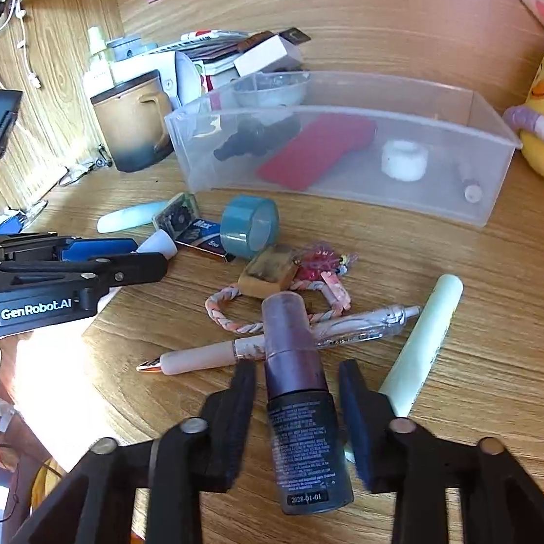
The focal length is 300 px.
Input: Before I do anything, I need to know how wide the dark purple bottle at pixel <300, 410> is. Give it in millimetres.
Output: Roughly 23 mm.
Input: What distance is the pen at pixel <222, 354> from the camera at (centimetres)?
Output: The camera is 13.7 cm from the pen at pixel <222, 354>.
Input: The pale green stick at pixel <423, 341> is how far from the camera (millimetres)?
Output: Depth: 128 mm.
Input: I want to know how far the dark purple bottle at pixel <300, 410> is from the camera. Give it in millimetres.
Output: Approximately 95 mm.
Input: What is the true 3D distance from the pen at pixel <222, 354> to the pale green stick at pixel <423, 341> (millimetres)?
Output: Looks like 93 mm.
